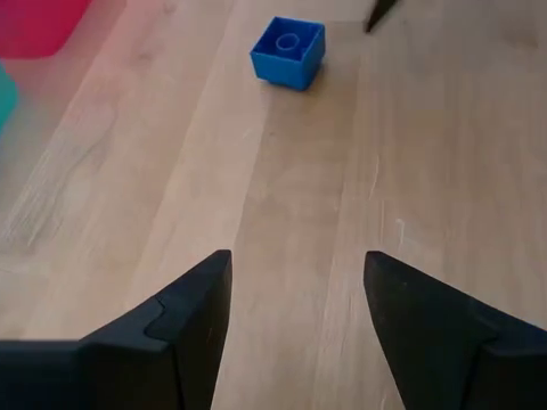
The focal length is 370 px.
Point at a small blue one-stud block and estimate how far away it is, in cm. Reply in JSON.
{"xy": [287, 52], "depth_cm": 20.4}
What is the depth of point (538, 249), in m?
0.151
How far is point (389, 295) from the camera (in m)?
0.089
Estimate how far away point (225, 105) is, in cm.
22.1
